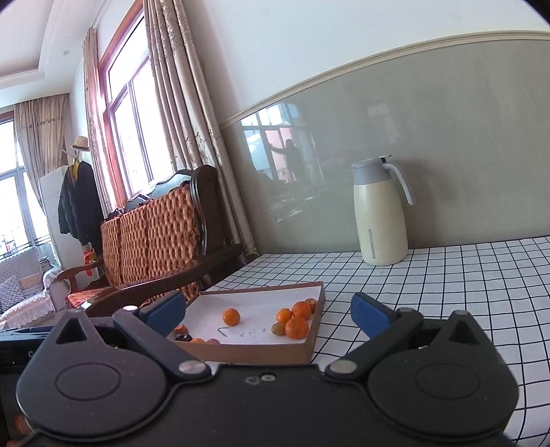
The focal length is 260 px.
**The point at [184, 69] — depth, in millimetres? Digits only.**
899

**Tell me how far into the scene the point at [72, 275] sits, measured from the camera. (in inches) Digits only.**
65.5

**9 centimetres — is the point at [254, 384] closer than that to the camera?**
Yes

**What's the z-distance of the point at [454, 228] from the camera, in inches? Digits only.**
22.8

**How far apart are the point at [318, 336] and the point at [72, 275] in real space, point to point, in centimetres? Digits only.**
213.8

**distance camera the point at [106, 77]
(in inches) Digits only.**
69.6

